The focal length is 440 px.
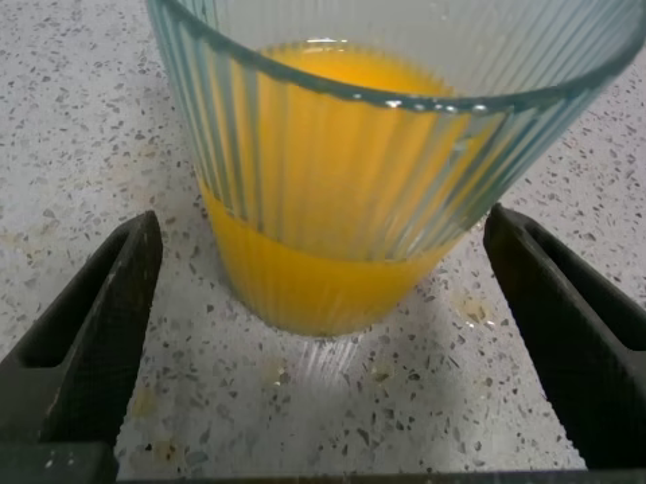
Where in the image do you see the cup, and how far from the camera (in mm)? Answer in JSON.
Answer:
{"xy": [392, 148], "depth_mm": 58}

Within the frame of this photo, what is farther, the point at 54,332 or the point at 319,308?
the point at 319,308

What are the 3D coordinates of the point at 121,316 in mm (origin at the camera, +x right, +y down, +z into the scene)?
(-43, 16, 89)

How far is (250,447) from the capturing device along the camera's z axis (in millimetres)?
126

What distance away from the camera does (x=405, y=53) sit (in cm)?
12.5

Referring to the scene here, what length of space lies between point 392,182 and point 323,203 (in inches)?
0.48

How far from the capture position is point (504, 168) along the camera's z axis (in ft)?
0.23

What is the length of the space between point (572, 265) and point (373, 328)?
68 mm

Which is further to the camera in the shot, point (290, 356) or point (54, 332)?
point (290, 356)

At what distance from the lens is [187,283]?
0.15 meters

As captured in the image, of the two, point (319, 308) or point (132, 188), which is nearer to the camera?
point (319, 308)

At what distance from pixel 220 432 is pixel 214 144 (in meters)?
0.09

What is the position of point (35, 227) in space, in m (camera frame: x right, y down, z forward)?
(-0.105, -0.005, 0.150)

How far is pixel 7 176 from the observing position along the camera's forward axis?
0.523ft

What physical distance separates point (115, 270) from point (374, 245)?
0.05 meters

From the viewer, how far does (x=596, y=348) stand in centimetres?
8.2

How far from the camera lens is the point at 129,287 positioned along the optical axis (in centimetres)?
9.4

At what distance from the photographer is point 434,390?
5.58 inches
